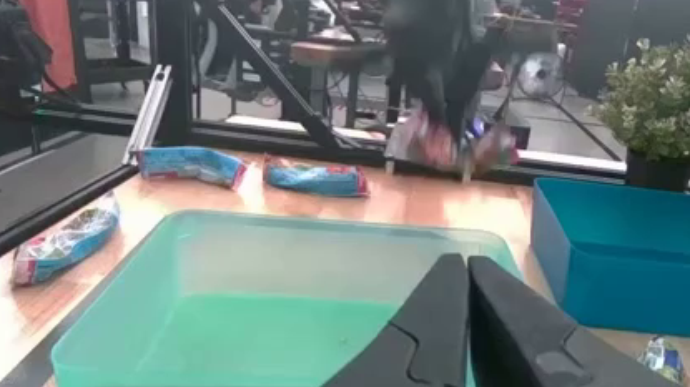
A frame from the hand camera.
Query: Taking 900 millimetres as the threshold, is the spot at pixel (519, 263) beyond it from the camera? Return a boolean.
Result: False
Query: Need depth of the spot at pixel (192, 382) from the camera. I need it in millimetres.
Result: Around 342 millimetres.
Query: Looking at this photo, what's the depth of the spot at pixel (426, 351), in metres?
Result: Around 0.067 metres.
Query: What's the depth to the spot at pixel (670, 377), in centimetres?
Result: Around 32.6 centimetres.
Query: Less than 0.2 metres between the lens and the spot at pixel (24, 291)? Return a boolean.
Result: False
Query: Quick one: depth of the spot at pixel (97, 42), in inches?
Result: Around 138.6 inches.
